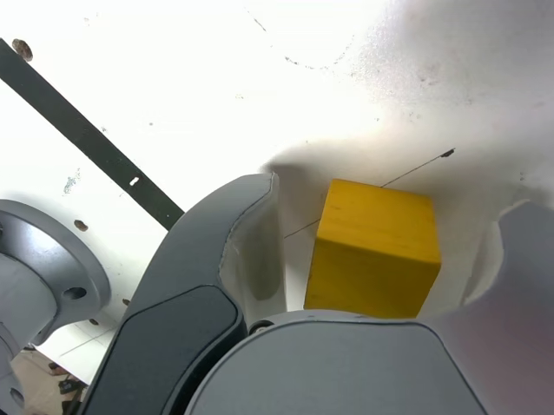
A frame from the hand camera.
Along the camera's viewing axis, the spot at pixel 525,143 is 12 cm out.
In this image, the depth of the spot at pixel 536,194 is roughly 12 cm.
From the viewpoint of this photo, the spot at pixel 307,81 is 12 cm away.
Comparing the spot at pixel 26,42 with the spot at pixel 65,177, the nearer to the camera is the spot at pixel 26,42.
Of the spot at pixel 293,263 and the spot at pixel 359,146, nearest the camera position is the spot at pixel 359,146.
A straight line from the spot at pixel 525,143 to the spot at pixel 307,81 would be 8 cm long.
